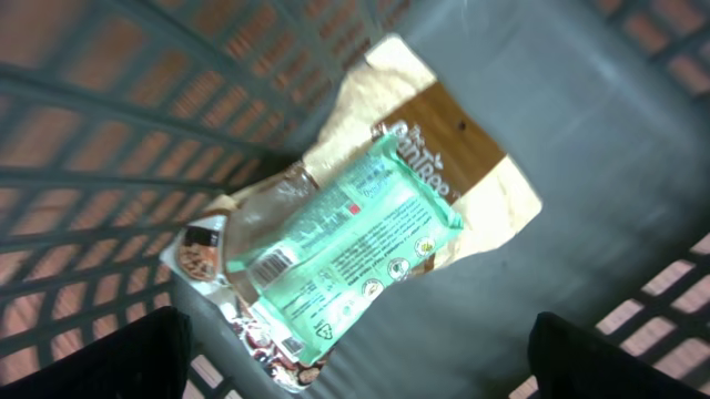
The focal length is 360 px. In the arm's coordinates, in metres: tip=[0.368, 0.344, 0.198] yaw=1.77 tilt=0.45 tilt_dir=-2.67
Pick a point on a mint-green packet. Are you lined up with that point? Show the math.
Mint-green packet: pixel (345, 249)
Spot straight below the gripper: (379, 255)
Offset right in the picture ≈ -0.020 m
Offset up in the picture ≈ 0.002 m
Picture right, in the arm's axes = (cos(yaw), sin(yaw)) = (cos(1.77), sin(1.77)) = (-0.198, 0.980)
Picture up, in the arm's axes = (-sin(yaw), cos(yaw)) = (-0.980, -0.198)
Move = offset right × picture right + offset up × picture up = -0.020 × (-0.198, 0.980) + 0.002 × (-0.980, -0.198) = (0.002, -0.020) m
New position = tip + move = (0.368, 0.344) + (0.002, -0.020) = (0.370, 0.324) m
Distance to move = √(0.002² + (-0.020)²) = 0.02010 m
Lined up (within 0.02 m)? 0.02010 ≥ 0.02, so no
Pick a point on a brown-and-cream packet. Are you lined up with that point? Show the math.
Brown-and-cream packet: pixel (466, 155)
Spot straight below the gripper: (379, 255)
Offset right in the picture ≈ 0.052 m
Offset up in the picture ≈ 0.060 m
Picture right, in the arm's axes = (cos(yaw), sin(yaw)) = (cos(1.77), sin(1.77)) = (-0.198, 0.980)
Picture up, in the arm's axes = (-sin(yaw), cos(yaw)) = (-0.980, -0.198)
Move = offset right × picture right + offset up × picture up = 0.052 × (-0.198, 0.980) + 0.060 × (-0.980, -0.198) = (-0.069, 0.039) m
New position = tip + move = (0.368, 0.344) + (-0.069, 0.039) = (0.299, 0.383) m
Distance to move = √((-0.069)² + 0.039²) = 0.079 m
Lined up (within 0.02 m)? 0.079 ≥ 0.02, so no
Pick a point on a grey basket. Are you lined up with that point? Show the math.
Grey basket: pixel (600, 144)
Spot straight below the gripper: (379, 255)
Offset right in the picture ≈ 0.143 m
Offset up in the picture ≈ 0.069 m
Picture right, in the arm's axes = (cos(yaw), sin(yaw)) = (cos(1.77), sin(1.77)) = (-0.198, 0.980)
Picture up, in the arm's axes = (-sin(yaw), cos(yaw)) = (-0.980, -0.198)
Move = offset right × picture right + offset up × picture up = 0.143 × (-0.198, 0.980) + 0.069 × (-0.980, -0.198) = (-0.096, 0.126) m
New position = tip + move = (0.368, 0.344) + (-0.096, 0.126) = (0.272, 0.470) m
Distance to move = √((-0.096)² + 0.126²) = 0.158 m
Lined up (within 0.02 m)? 0.158 ≥ 0.02, so no
